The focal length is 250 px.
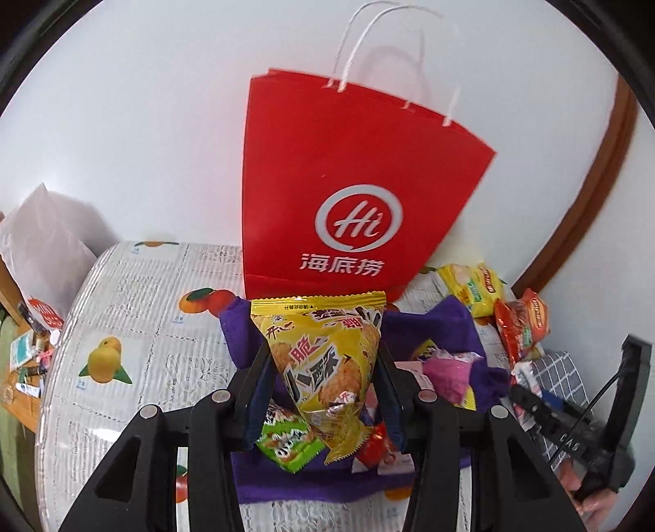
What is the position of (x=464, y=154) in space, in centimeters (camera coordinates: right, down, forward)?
(12.7, -11.7, 17.7)

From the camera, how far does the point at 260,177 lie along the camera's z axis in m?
0.192

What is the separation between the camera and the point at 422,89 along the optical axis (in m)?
0.229

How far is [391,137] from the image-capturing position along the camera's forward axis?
16.7cm

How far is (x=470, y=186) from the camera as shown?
0.678 feet

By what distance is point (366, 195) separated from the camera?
211 mm

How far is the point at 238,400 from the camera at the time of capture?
75mm

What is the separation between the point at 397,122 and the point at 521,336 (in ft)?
1.334

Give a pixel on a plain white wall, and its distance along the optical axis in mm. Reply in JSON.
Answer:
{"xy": [143, 122], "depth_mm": 215}

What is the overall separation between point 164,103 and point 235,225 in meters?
0.221

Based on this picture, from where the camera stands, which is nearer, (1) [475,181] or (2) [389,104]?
(2) [389,104]

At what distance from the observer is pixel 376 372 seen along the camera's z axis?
0.329 ft

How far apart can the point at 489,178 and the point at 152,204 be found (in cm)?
55.4

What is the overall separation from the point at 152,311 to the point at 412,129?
356 mm

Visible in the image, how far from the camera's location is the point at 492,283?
1.354 feet

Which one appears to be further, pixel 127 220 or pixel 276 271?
pixel 127 220

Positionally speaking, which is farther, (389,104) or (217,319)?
(217,319)

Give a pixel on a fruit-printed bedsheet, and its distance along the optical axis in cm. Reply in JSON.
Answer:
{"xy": [135, 327], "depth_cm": 25.5}

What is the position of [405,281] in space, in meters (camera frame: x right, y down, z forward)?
(0.111, -0.004, 0.326)
